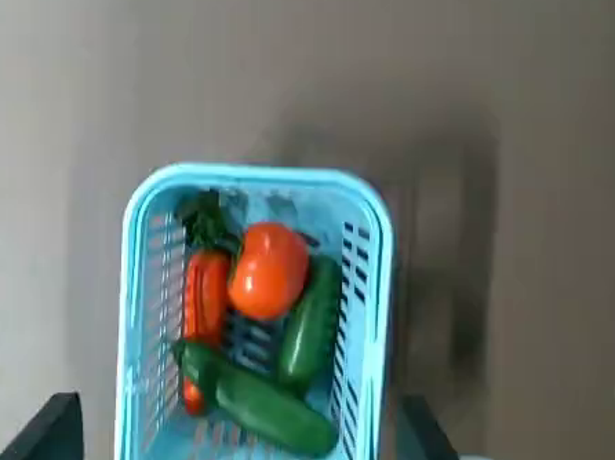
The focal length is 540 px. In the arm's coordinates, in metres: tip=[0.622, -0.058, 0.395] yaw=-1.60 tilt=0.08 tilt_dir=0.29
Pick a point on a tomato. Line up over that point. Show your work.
Tomato: at (266, 272)
Going straight down, the gripper lands at: (273, 262)
Gap right in the picture ≈ -0.006 m
Gap up in the picture ≈ -0.008 m
Picture right, in the arm's axes = (cos(yaw), sin(yaw)) = (cos(-1.60), sin(-1.60)) = (-0.029, -1.000)
Picture up, in the arm's axes = (-sin(yaw), cos(yaw)) = (1.000, -0.029)
Move = gap right × picture right + gap up × picture up = -0.006 × (-0.029, -1.000) + (-0.008) × (1.000, -0.029) = (-0.008, 0.006) m
New position = tip + move = (0.622, -0.058) + (-0.008, 0.006) = (0.614, -0.052) m
Distance to move = √((-0.008)² + 0.006²) = 0.010 m
Lined up before the move (within 0.02 m)? 0.010 < 0.02, so yes
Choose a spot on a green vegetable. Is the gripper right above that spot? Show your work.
Green vegetable: at (273, 408)
Going straight down, the gripper lands at: (273, 262)
Gap right in the picture ≈ -0.001 m
Gap up in the picture ≈ -0.131 m
Picture right, in the arm's axes = (cos(yaw), sin(yaw)) = (cos(-1.60), sin(-1.60)) = (-0.029, -1.000)
Picture up, in the arm's axes = (-sin(yaw), cos(yaw)) = (1.000, -0.029)
Move = gap right × picture right + gap up × picture up = -0.001 × (-0.029, -1.000) + (-0.131) × (1.000, -0.029) = (-0.131, 0.005) m
New position = tip + move = (0.622, -0.058) + (-0.131, 0.005) = (0.491, -0.053) m
Distance to move = √((-0.131)² + 0.005²) = 0.131 m
Lined up (within 0.02 m)? 0.131 ≥ 0.02, so no
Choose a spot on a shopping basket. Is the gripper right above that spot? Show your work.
Shopping basket: at (150, 431)
Going straight down, the gripper lands at: (273, 262)
Gap right in the picture ≈ -0.104 m
Gap up in the picture ≈ -0.141 m
Picture right, in the arm's axes = (cos(yaw), sin(yaw)) = (cos(-1.60), sin(-1.60)) = (-0.029, -1.000)
Picture up, in the arm's axes = (-sin(yaw), cos(yaw)) = (1.000, -0.029)
Move = gap right × picture right + gap up × picture up = -0.104 × (-0.029, -1.000) + (-0.141) × (1.000, -0.029) = (-0.138, 0.108) m
New position = tip + move = (0.622, -0.058) + (-0.138, 0.108) = (0.484, 0.050) m
Distance to move = √((-0.138)² + 0.108²) = 0.175 m
Lined up (within 0.02 m)? 0.175 ≥ 0.02, so no
